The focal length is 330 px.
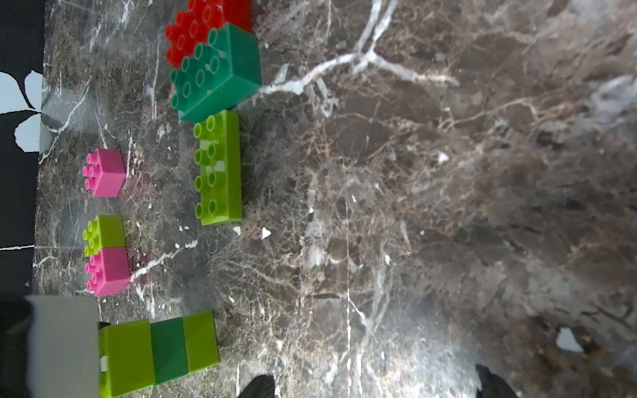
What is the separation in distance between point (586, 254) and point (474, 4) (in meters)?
0.089

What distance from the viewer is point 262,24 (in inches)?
8.13

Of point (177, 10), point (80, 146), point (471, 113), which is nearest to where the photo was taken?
point (471, 113)

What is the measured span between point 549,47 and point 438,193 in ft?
0.188

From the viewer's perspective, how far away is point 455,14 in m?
0.117

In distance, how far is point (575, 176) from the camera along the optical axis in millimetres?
87

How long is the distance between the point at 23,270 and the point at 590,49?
0.840 meters

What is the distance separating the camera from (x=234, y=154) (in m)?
0.213

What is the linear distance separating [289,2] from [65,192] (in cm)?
47.3

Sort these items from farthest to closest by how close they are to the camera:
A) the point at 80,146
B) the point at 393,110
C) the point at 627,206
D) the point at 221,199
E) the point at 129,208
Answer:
1. the point at 80,146
2. the point at 129,208
3. the point at 221,199
4. the point at 393,110
5. the point at 627,206

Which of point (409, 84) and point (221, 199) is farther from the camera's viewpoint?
point (221, 199)

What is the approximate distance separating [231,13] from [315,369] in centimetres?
19.2

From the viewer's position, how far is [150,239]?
30.5cm

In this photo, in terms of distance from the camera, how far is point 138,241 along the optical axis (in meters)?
0.324

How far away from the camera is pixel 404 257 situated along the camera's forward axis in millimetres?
128

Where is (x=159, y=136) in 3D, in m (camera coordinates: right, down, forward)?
(-0.131, -0.050, 0.304)

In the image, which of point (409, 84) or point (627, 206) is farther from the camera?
point (409, 84)

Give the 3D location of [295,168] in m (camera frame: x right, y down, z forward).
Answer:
(-0.011, -0.015, 0.178)

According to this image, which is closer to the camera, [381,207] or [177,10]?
[381,207]

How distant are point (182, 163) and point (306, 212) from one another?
143mm

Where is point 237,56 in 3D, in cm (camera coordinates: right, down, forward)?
(-4.4, -7.5, 19.6)

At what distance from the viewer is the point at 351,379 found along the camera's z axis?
144 millimetres

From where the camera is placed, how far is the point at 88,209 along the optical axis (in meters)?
0.435
